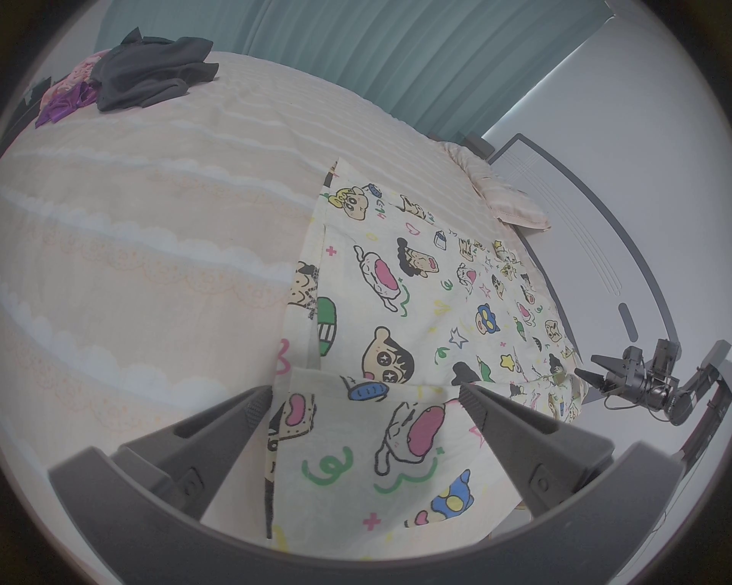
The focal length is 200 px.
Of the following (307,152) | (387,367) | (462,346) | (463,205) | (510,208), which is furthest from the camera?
(510,208)

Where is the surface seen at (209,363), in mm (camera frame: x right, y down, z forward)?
(-74, 34, 76)

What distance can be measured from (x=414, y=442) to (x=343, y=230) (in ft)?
0.51

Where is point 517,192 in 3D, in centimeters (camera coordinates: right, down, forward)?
(71.6, -46.8, 72.3)

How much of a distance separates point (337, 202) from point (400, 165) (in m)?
0.27

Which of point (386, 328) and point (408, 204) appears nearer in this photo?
point (386, 328)

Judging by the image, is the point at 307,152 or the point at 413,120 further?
the point at 413,120

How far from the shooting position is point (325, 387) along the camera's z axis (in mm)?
90

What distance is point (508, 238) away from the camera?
0.64 meters

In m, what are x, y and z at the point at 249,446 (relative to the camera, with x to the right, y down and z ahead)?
(-0.053, 0.070, 0.068)

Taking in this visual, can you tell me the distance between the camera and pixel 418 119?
1.09m

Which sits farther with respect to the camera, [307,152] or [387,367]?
[307,152]

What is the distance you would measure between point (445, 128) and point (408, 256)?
168.3 centimetres

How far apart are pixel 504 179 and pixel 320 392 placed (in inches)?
55.64

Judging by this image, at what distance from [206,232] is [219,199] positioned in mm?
33

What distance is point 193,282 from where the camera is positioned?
0.09 metres

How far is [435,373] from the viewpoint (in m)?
0.13

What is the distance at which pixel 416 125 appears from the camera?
45.52 inches

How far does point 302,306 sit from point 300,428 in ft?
0.22

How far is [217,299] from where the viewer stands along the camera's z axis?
0.09 meters

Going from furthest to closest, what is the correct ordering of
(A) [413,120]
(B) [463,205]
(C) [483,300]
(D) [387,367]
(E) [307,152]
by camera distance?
(A) [413,120]
(B) [463,205]
(C) [483,300]
(E) [307,152]
(D) [387,367]

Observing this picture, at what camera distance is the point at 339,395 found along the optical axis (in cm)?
8.9

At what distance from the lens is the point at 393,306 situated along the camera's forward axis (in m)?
0.15
